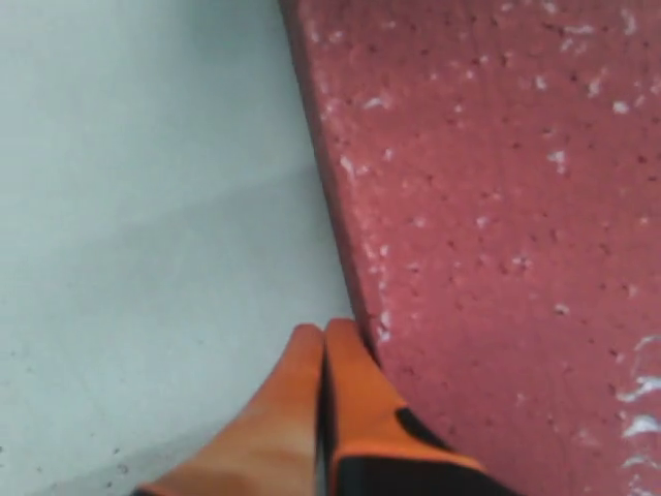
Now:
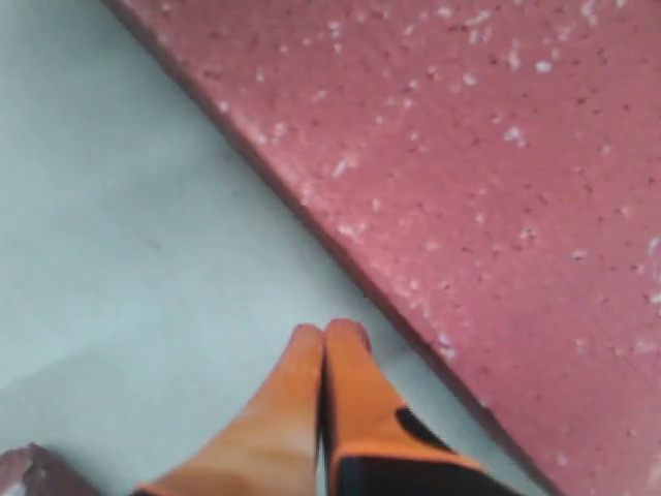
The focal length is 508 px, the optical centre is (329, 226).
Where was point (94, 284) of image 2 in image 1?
hidden
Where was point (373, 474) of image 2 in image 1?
on the gripper
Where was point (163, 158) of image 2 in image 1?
hidden
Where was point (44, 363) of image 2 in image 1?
hidden
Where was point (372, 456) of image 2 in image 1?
on the gripper
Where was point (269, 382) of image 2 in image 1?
on the gripper
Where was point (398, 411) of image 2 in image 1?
on the gripper
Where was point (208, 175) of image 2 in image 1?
hidden
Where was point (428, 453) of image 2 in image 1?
on the gripper
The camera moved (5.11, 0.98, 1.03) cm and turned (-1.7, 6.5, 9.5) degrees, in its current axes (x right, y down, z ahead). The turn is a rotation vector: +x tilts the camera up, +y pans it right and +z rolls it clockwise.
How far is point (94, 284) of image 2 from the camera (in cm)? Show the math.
Same point in image 1: hidden, so can't triangulate
Estimated depth ≈ 13.9 cm
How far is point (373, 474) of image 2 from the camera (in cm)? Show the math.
Same point in image 1: it moves with the camera, so can't triangulate
Estimated depth ≈ 6.3 cm
